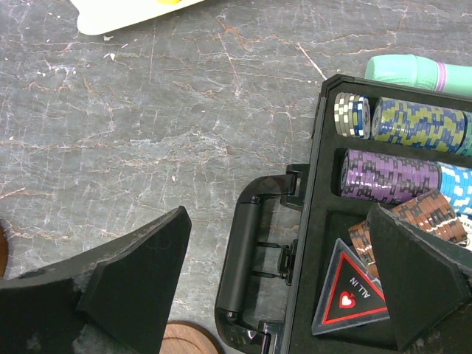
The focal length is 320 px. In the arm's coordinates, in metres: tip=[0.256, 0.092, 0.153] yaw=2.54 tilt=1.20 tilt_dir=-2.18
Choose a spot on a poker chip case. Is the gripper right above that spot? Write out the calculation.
Poker chip case: pixel (305, 187)
Where the gripper would land: (276, 245)
Offset right in the picture ≈ 0.022 m
Offset up in the picture ≈ 0.040 m
Picture right, in the arm's axes = (cos(yaw), sin(yaw)) = (cos(2.54), sin(2.54)) = (-0.824, 0.566)
Picture up, in the arm's axes = (-sin(yaw), cos(yaw)) = (-0.566, -0.824)
Move = offset right · picture right + offset up · picture up = 0.022 · (-0.824, 0.566) + 0.040 · (-0.566, -0.824) = (-0.041, -0.021) m
Target = tip + move = (0.256, 0.092) + (-0.041, -0.021) = (0.215, 0.071) m
Length of the move = √((-0.041)² + (-0.021)²) = 0.046 m
Lined up (within 0.02 m)? 0.046 ≥ 0.02, so no
